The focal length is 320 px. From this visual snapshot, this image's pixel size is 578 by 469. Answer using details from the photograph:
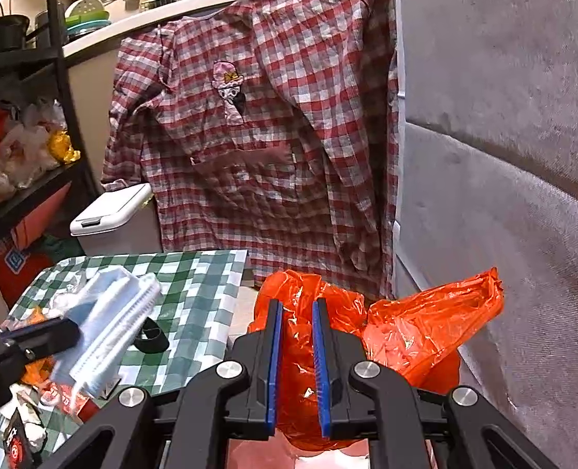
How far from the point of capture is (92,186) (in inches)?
34.30

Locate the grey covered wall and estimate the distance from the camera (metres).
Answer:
(556,152), 0.121 metres

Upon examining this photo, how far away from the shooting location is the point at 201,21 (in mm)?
605

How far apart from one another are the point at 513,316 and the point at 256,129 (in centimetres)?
60.8

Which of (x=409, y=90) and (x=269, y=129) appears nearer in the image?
(x=409, y=90)

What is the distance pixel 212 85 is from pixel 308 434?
2.432 feet

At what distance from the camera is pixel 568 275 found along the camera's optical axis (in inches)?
4.68

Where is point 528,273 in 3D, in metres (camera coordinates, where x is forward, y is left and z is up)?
(0.158, -0.151, -0.025)

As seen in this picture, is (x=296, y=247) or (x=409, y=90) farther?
(x=296, y=247)

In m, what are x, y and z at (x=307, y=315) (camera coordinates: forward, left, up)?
(0.125, -0.007, -0.032)

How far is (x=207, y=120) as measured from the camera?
2.391 ft

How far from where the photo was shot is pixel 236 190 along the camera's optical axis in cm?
77.6

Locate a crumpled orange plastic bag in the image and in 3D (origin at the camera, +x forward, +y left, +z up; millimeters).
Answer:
(401, 333), at (123, -47, -42)

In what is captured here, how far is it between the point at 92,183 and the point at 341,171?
812mm

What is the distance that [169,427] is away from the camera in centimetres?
6.4

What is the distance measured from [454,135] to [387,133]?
221mm

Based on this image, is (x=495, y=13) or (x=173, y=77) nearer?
(x=495, y=13)

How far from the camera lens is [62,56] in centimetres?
65.5

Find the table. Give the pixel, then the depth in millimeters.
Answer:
(193, 287), 471 millimeters

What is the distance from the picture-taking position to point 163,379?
1.064 ft
